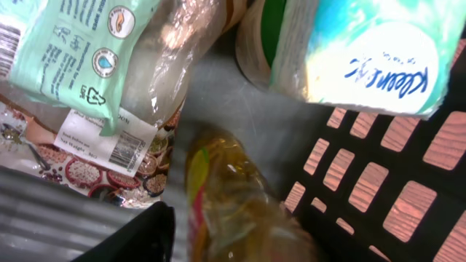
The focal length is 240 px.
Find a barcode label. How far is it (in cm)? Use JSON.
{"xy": [128, 144], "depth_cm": 13.9}
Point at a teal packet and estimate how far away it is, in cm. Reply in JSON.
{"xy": [68, 38], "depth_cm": 10.4}
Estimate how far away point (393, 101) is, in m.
0.07
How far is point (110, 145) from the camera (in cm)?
13.8
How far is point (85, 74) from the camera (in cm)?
10.7
